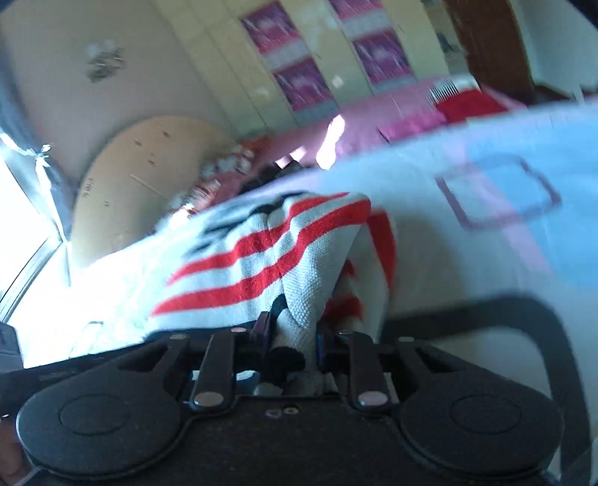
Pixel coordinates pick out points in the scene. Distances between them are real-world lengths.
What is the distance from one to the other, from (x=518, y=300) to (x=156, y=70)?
2.446 m

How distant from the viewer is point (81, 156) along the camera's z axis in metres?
1.135

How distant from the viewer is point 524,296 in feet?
0.456

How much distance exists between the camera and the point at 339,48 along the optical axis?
1.811 m

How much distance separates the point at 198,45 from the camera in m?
1.891

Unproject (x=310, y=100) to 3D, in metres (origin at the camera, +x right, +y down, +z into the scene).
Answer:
(0.148, -1.361, 2.188)

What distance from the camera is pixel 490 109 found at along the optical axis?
76.3cm

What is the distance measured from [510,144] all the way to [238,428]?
37.7 centimetres

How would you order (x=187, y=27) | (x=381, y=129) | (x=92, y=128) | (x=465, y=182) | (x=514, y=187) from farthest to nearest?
1. (x=187, y=27)
2. (x=92, y=128)
3. (x=381, y=129)
4. (x=465, y=182)
5. (x=514, y=187)

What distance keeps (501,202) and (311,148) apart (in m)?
1.365

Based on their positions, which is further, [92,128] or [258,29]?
[258,29]

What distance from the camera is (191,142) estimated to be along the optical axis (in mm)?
1848

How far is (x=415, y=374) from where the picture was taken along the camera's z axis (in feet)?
0.212

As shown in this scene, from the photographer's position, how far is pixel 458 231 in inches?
8.29

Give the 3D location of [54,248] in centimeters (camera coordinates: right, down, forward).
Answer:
(-116.6, -3.3, 99.6)

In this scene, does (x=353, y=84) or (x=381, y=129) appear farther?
(x=353, y=84)

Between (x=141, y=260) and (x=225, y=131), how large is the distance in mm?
2128

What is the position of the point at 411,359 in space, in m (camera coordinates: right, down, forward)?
(0.034, 0.030, 0.072)

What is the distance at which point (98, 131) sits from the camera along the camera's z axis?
4.043 ft

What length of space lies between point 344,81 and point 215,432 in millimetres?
2521

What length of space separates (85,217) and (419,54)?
2.606m

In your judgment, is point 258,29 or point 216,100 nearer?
point 258,29

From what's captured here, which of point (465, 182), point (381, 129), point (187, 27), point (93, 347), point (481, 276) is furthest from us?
point (187, 27)
